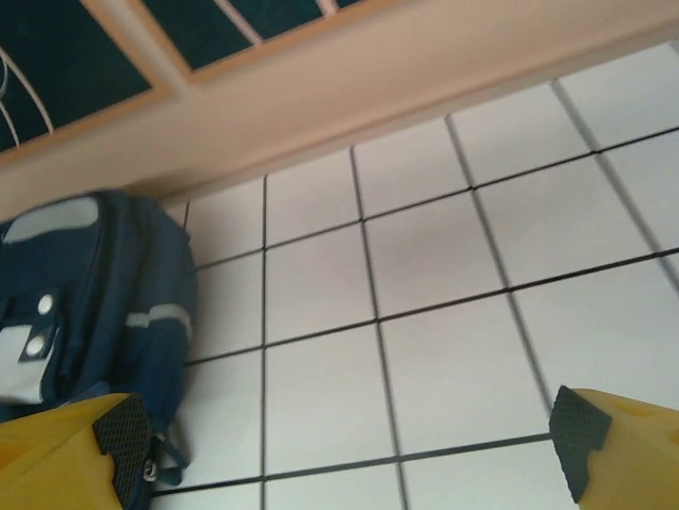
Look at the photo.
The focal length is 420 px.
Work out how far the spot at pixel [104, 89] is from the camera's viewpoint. 40.6 centimetres
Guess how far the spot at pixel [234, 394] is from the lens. 33.8 centimetres
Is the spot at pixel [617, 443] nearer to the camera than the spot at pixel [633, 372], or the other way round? the spot at pixel [617, 443]
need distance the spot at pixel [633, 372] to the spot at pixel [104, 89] 49.3 centimetres
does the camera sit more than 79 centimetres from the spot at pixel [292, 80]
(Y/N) N
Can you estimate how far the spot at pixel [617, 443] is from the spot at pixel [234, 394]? 30.9 centimetres
